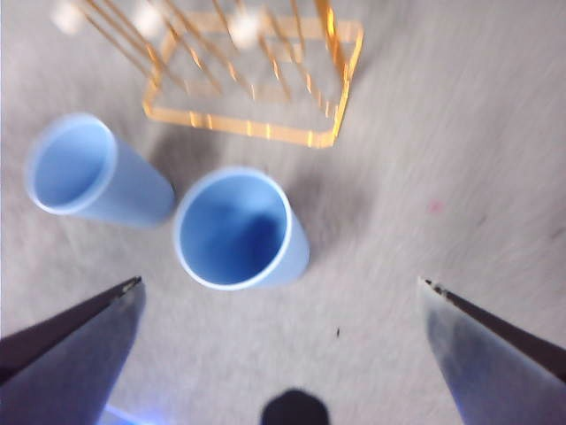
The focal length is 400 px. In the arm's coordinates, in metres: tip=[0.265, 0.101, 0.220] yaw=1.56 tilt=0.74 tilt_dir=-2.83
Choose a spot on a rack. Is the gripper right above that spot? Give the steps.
Rack: at (258, 129)
Going straight down, the gripper lands at: (358, 323)
Gap right in the image ≈ -0.090 m
Gap up in the image ≈ 0.187 m
Image right, in the arm's axes = (cos(yaw), sin(yaw)) = (cos(1.56), sin(1.56)) = (0.011, 1.000)
Image up, in the arm's axes = (-sin(yaw), cos(yaw)) = (-1.000, 0.011)
Move = gap right × image right + gap up × image up = -0.090 × (0.011, 1.000) + 0.187 × (-1.000, 0.011) = (-0.188, -0.088) m
Goal = tip + move = (0.265, 0.101) + (-0.188, -0.088) = (0.077, 0.013) m
Length of the move = √((-0.188)² + (-0.088)²) = 0.208 m
Lined up (within 0.02 m)? 0.208 ≥ 0.02, so no
